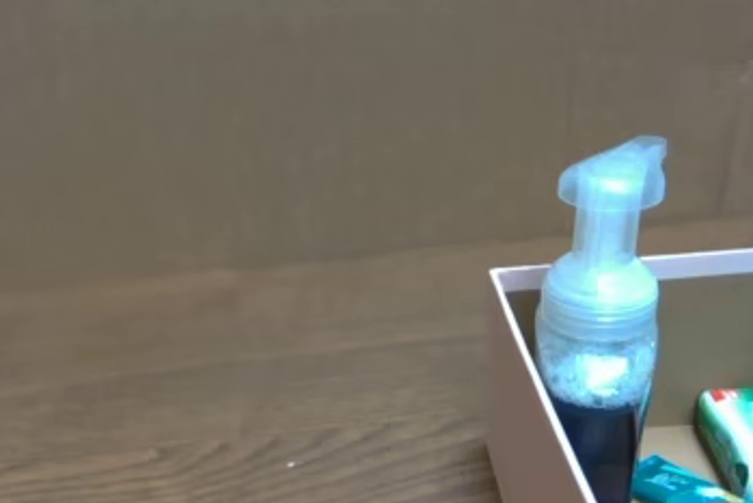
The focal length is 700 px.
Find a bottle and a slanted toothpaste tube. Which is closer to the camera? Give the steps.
Bottle: at (598, 305), depth ≈ 25.2 cm
Slanted toothpaste tube: at (674, 493), depth ≈ 31.8 cm
Comparison: 25.2 < 31.8
Closer: bottle
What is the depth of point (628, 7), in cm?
53.5
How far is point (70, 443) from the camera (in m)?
0.411
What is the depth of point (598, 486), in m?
0.272
